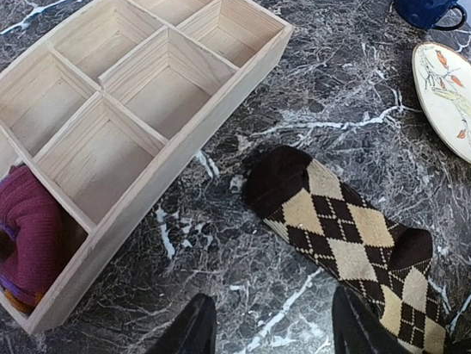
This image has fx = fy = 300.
If the wooden divided tray seen at (151, 71) were pushed directly toward the centre of the photo, which way would it move in the image, left or right? Right.
If the gripper was sweeping leftward in the camera view to line up with the brown argyle sock seen at (381, 257) and stopped now, which describes its error, overshot or stopped short? Overshot.
